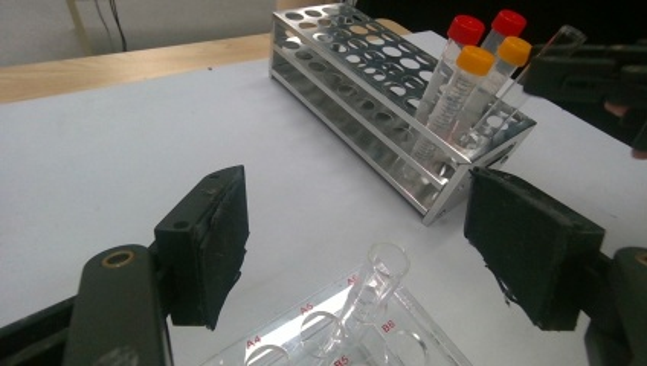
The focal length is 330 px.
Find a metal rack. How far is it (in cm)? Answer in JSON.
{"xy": [353, 70], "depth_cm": 27.2}
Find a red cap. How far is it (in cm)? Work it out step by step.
Pixel: (466, 31)
Opposite edges: (451, 23), (480, 37)
Size in pixels = sqrt((480 - 451)^2 + (37 - 23)^2) = 32 px
Actual size: about 2.1 cm
Depth = focal length * actual size / size in pixels = 330 * 2.1 / 32 = 21.7 cm
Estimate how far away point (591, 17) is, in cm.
86.0
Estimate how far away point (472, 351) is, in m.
0.206
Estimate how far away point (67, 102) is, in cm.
29.6
